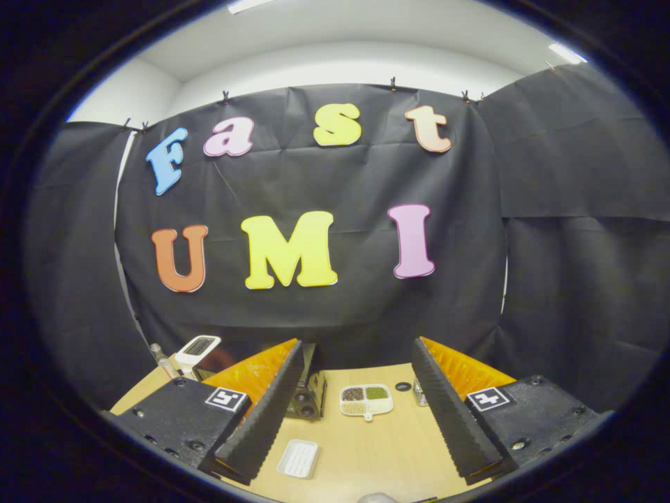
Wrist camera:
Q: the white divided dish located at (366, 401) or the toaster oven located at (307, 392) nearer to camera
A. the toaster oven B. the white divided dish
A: A
